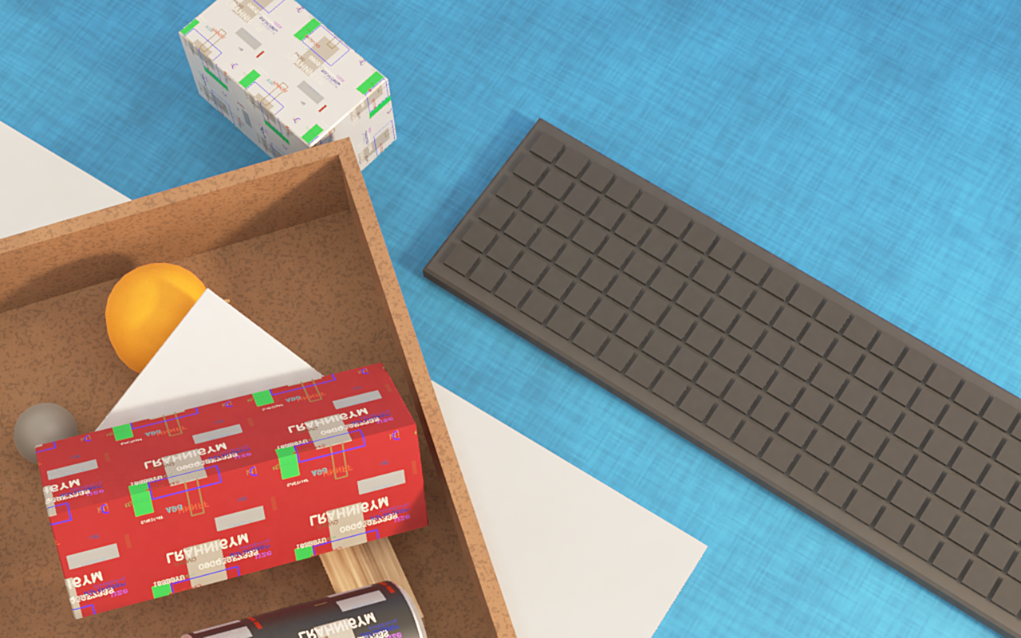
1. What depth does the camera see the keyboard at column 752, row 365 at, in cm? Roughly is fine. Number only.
109
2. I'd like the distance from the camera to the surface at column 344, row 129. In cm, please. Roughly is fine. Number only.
111
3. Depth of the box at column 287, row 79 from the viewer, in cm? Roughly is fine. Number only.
111
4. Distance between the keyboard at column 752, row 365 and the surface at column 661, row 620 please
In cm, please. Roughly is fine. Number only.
16
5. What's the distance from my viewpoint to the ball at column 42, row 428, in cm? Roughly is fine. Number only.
105
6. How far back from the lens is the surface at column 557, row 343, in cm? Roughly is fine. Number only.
110
